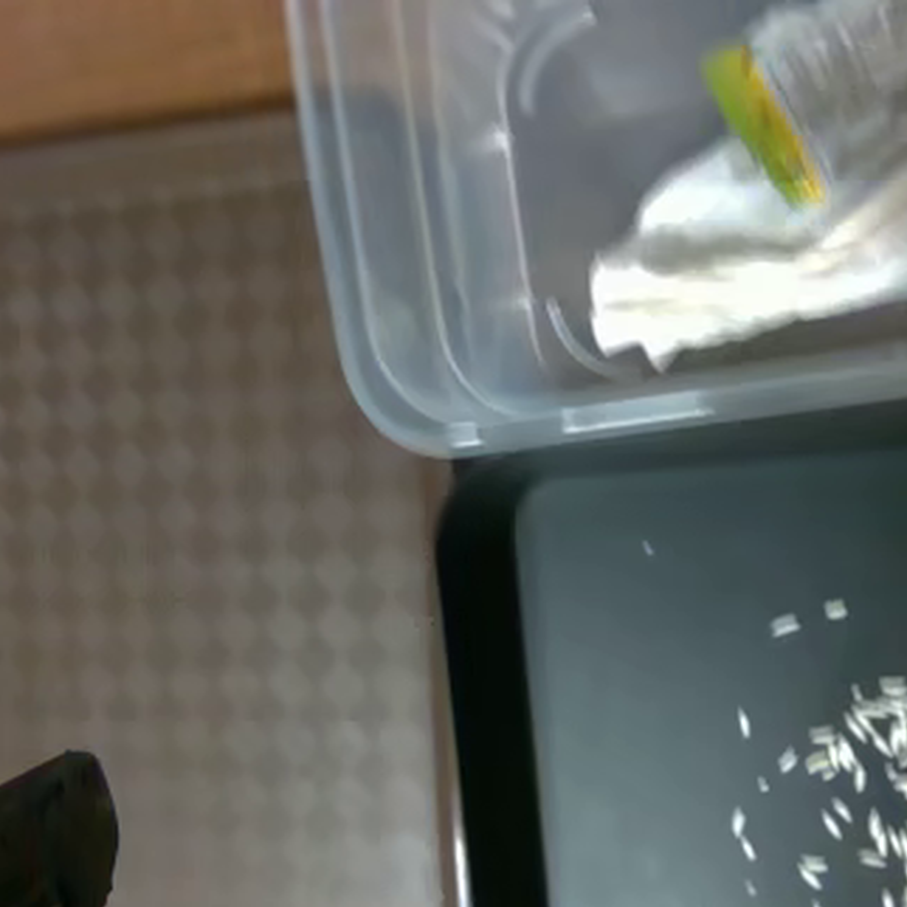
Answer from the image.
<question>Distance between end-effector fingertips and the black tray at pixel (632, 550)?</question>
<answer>16.6 centimetres.</answer>
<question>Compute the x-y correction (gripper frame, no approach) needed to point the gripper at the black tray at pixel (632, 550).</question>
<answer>Right 2.2 centimetres, down 4.8 centimetres.</answer>
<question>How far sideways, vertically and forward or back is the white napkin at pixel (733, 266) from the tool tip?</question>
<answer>Right 4.4 centimetres, up 3.1 centimetres, forward 15.8 centimetres.</answer>
